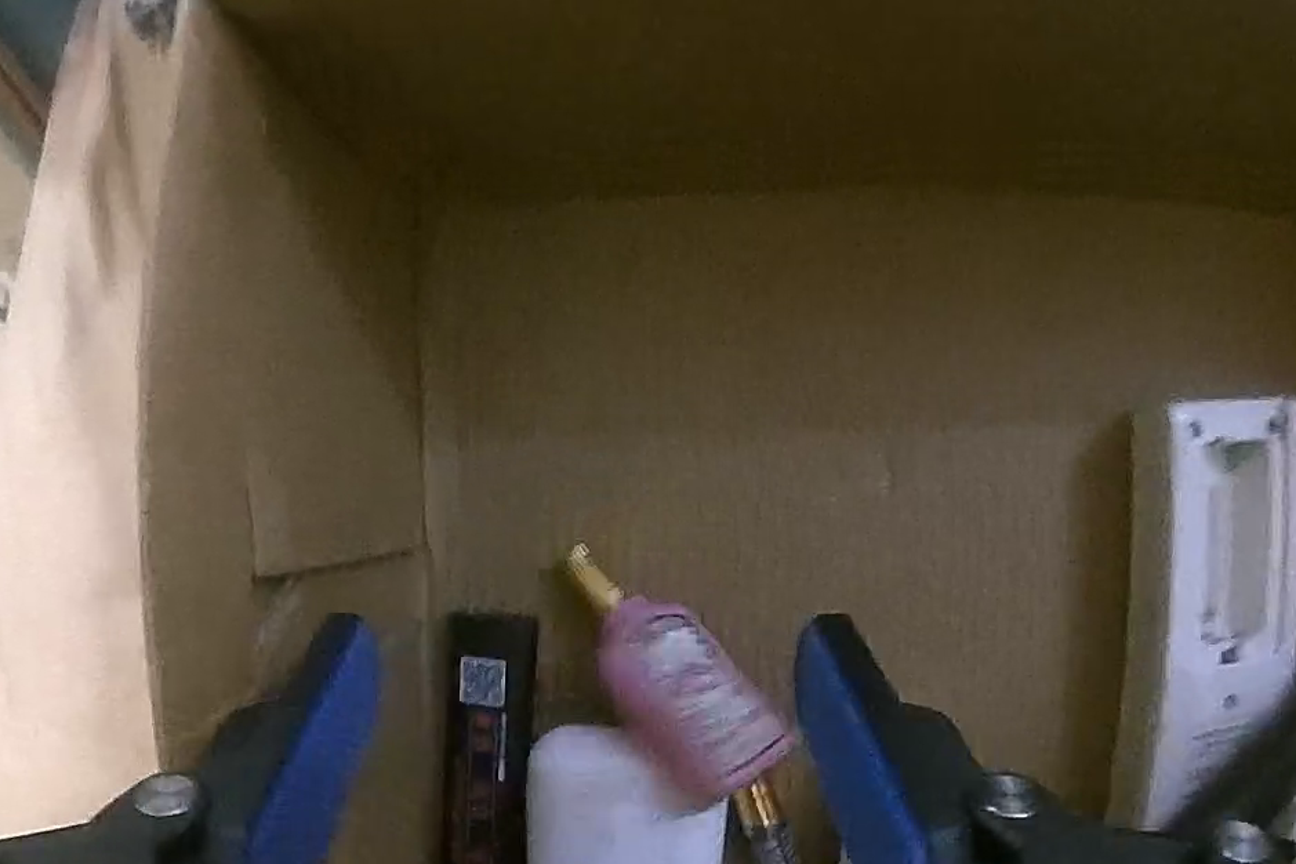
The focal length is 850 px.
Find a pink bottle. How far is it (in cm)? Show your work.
Location: (692, 699)
Edge pixels: (615, 708), (705, 630)
Size in pixels = sqrt((705 - 615)^2 + (708 - 630)^2) = 119 px
Real size: about 2.4 cm
Depth = focal length * real size / size in pixels = 850 * 2.4 / 119 = 17.1 cm
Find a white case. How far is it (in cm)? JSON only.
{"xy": [625, 830], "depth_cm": 16.1}
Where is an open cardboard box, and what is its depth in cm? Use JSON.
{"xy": [320, 320], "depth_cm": 14.0}
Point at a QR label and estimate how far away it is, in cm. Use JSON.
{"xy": [485, 682], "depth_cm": 17.7}
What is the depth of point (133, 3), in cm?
20.9
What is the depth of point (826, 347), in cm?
18.6
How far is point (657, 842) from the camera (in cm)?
16.1
